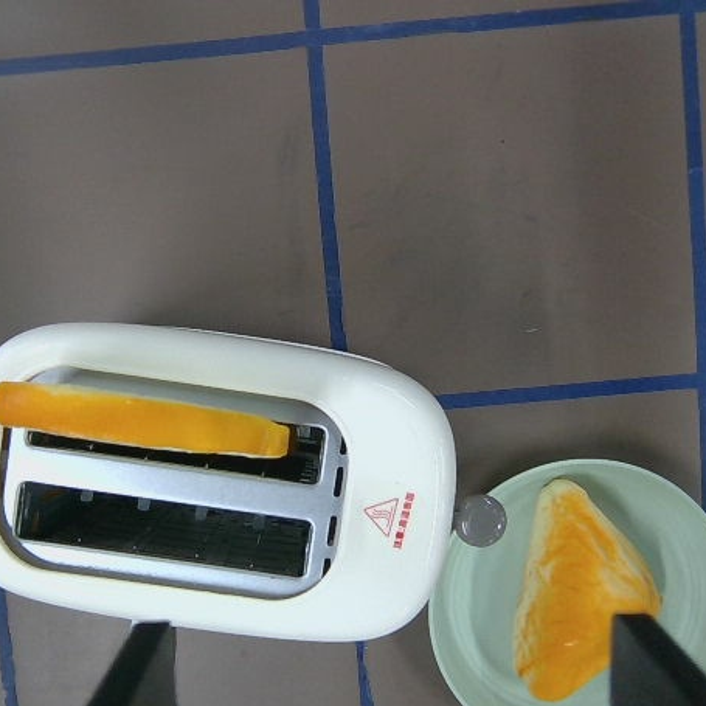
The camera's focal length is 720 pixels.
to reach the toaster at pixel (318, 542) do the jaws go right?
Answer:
no
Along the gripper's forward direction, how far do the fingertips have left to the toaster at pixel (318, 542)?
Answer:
about 15.6 cm
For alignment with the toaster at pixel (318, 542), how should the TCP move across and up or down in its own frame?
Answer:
left: 1.9 cm and down: 3.5 cm
